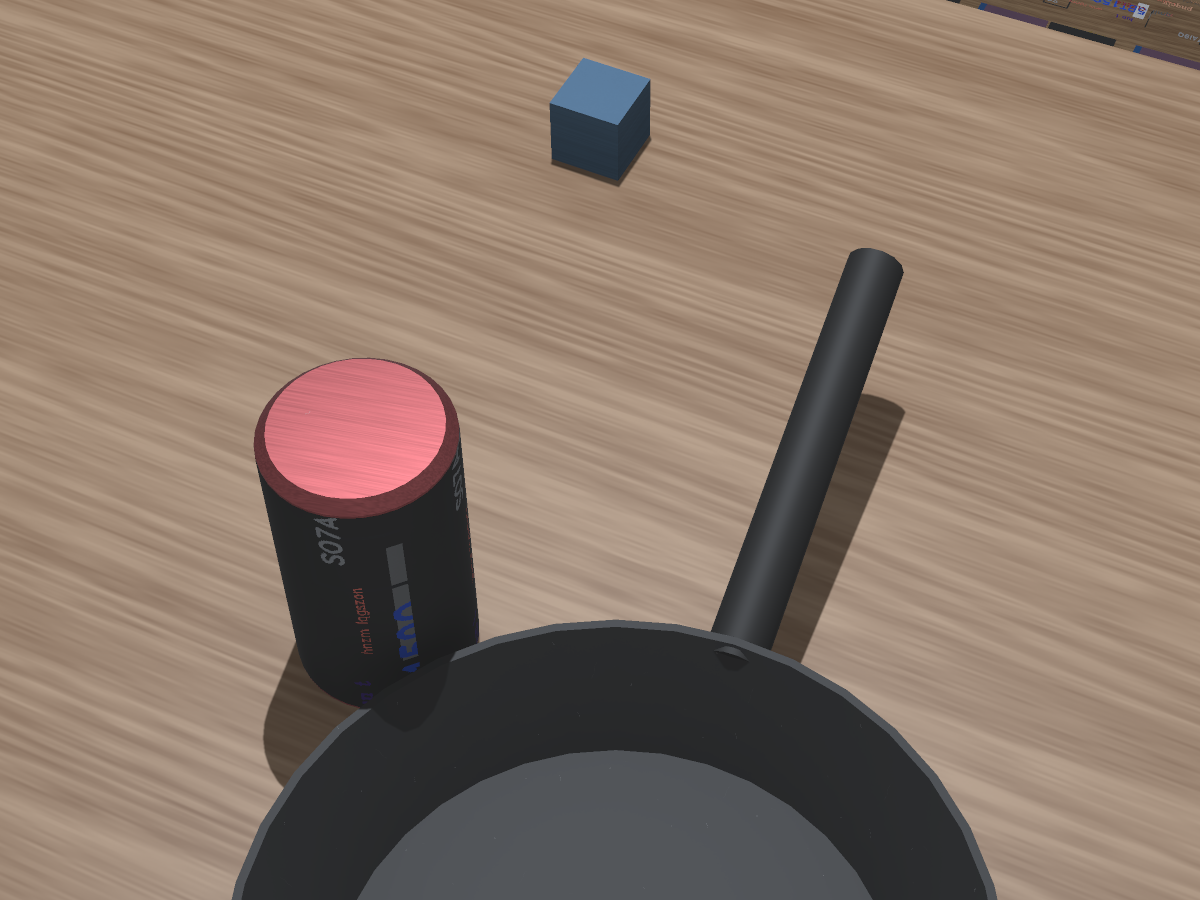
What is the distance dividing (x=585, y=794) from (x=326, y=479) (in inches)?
5.88

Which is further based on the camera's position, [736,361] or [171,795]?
[736,361]

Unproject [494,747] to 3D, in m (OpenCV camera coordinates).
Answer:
(-0.036, 0.102, 0.716)

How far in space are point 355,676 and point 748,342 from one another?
9.04 inches

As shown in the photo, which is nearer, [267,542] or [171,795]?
[171,795]

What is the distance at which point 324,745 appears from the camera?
680 millimetres

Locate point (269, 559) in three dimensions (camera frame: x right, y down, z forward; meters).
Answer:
(-0.124, 0.041, 0.783)

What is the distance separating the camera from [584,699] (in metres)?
0.717

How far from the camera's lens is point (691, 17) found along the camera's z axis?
978mm

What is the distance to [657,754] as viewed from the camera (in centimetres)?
72.4

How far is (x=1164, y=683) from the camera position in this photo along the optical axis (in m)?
0.745

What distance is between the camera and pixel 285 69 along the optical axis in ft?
3.143

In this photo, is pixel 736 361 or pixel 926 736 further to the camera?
pixel 736 361

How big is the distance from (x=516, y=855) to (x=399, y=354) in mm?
235

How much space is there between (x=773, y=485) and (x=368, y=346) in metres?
0.202

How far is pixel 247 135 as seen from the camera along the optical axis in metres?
0.930

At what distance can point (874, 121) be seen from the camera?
3.056ft
